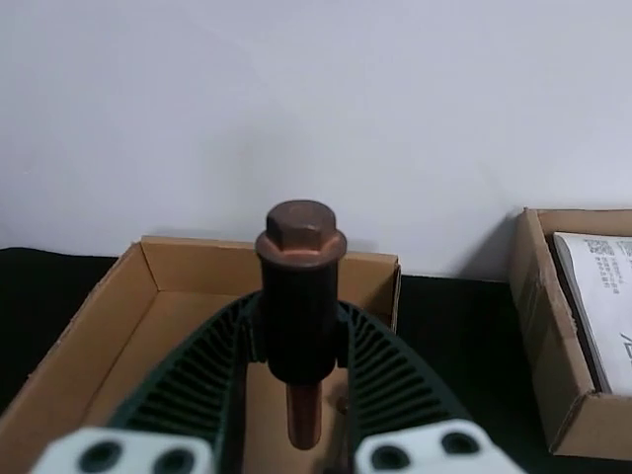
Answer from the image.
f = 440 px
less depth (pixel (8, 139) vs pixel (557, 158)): pixel (557, 158)
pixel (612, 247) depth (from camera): 9 inches
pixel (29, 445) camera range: 7 inches
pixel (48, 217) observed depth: 12 inches
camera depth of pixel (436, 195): 10 inches
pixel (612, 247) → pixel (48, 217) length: 14 inches
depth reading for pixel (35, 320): 11 inches
